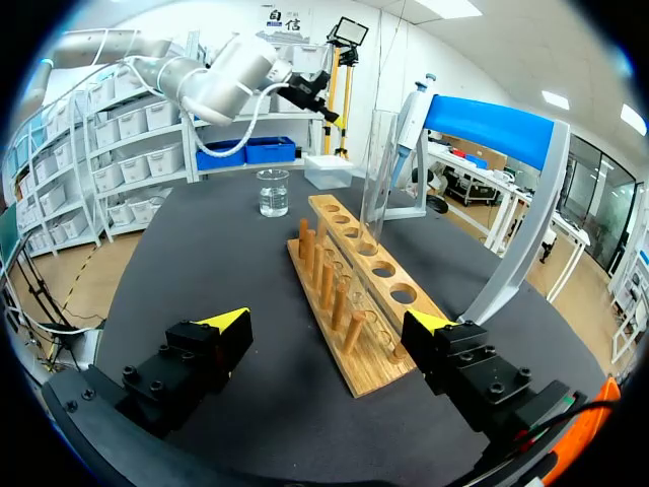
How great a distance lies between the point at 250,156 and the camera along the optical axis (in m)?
1.561

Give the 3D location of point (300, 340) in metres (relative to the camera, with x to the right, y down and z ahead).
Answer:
(-0.029, 0.107, 0.201)

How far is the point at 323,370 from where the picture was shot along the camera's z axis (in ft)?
0.570

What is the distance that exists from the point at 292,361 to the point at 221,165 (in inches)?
67.88

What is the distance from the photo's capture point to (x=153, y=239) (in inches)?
12.45

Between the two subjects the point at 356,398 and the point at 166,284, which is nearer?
the point at 356,398

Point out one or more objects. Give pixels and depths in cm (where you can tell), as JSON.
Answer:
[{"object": "rack", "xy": [350, 285]}, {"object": "tube", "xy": [375, 172], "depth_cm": 15.3}]

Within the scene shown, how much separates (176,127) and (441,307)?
6.331ft

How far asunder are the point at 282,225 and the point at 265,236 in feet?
0.157

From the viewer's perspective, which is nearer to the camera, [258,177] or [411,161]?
[258,177]

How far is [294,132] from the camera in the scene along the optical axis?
7.012 feet

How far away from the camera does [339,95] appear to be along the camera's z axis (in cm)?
199.7

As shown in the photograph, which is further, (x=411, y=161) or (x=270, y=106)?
(x=411, y=161)

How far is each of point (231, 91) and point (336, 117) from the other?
0.931ft

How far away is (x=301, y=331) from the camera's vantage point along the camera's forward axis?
211 millimetres

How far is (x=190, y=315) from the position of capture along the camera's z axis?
0.204 metres

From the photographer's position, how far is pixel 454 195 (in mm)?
2930

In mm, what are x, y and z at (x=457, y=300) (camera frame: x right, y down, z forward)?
(182, 90, 253)
